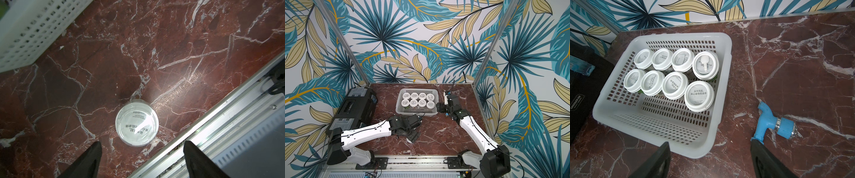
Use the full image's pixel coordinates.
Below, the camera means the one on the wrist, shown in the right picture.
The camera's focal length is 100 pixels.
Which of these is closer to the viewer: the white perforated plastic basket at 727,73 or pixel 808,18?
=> white perforated plastic basket at 727,73
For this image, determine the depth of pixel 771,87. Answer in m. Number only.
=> 0.279
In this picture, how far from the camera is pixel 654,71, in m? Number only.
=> 0.291
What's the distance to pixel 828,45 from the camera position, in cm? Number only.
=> 28.1
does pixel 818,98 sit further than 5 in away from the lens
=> yes
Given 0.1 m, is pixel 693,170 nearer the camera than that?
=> no
